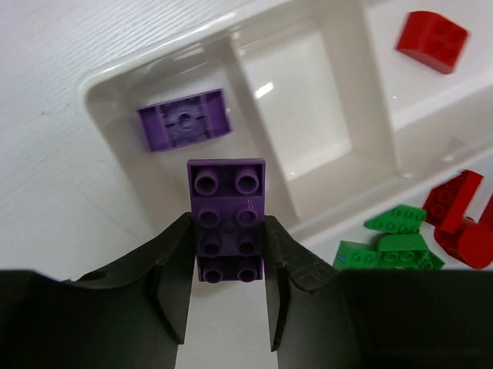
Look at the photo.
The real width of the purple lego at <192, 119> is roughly 3.1 centimeters.
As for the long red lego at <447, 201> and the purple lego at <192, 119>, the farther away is the long red lego.
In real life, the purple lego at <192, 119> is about 5.7 centimeters long.
